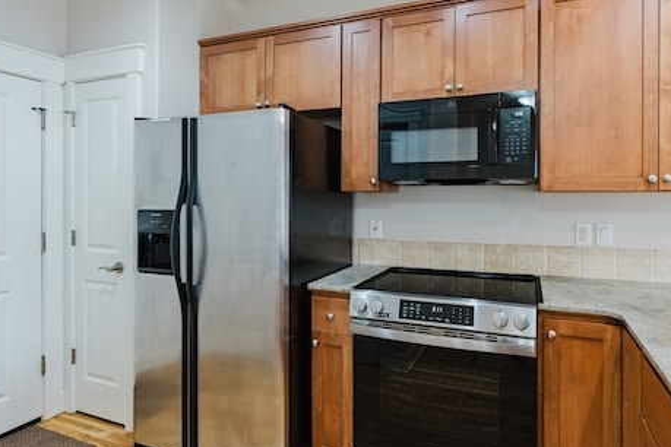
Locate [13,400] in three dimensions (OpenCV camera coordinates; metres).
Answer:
(-1.81, 0.99, 2.63)

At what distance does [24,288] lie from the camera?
2650 millimetres

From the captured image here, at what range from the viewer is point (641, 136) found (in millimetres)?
1776

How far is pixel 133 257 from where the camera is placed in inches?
101

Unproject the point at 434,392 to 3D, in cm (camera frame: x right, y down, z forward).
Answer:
(42, 70, 186)

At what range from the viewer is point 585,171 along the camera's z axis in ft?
6.18

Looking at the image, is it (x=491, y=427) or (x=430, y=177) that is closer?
(x=491, y=427)

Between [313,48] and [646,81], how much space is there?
1.63 m

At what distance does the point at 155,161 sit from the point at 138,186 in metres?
0.17

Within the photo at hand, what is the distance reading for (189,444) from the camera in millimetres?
2235

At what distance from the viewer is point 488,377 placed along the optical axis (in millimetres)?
1758

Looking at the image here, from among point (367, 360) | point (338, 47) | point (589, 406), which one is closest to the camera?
point (589, 406)

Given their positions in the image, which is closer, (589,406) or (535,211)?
(589,406)

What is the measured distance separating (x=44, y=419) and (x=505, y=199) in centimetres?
299

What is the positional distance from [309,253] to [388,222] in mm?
657

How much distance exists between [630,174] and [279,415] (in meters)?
1.87

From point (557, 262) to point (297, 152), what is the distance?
1.45 metres

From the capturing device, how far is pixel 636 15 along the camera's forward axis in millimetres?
1742

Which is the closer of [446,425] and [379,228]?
[446,425]

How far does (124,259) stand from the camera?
261 cm

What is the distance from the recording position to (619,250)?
2.11 meters

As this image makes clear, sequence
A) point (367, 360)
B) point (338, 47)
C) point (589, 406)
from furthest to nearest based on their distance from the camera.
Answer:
point (338, 47) > point (367, 360) > point (589, 406)

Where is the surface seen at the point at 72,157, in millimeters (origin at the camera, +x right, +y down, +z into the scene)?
(-1615, -419, 2742)
